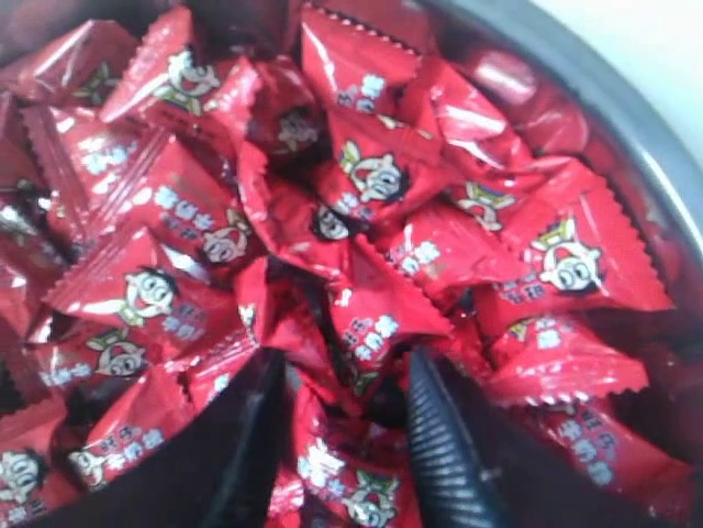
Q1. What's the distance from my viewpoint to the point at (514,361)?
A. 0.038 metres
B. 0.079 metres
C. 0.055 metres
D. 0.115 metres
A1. D

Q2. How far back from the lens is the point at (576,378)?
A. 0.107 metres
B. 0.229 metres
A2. A

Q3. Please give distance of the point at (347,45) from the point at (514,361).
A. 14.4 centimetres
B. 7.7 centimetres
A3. B

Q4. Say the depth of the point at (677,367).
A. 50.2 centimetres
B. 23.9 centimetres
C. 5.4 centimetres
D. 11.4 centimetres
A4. D

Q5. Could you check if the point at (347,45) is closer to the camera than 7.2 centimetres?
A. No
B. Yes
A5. A

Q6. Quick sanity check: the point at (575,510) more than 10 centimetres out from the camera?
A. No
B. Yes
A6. A

